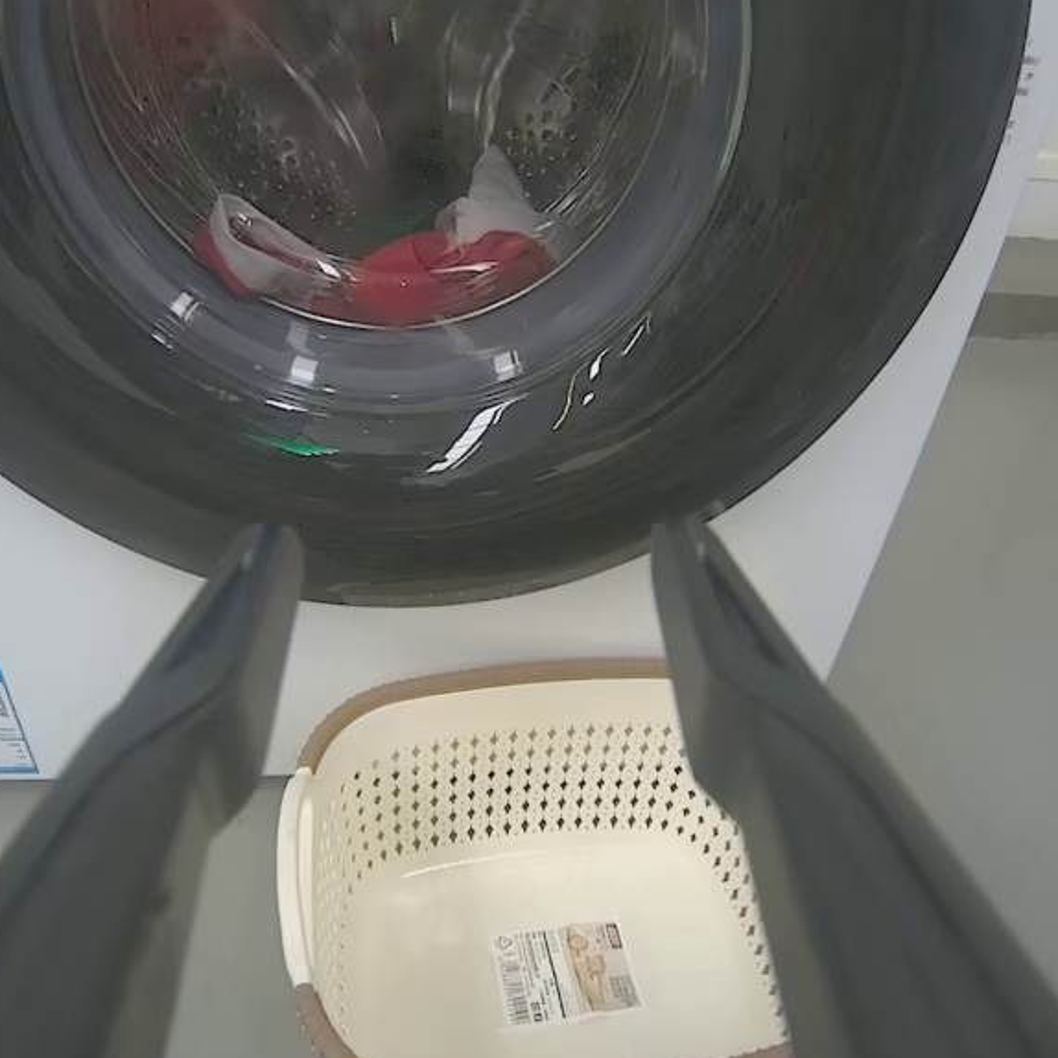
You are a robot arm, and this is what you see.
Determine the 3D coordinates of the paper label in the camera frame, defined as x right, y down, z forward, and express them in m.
[0.060, 0.345, 0.532]
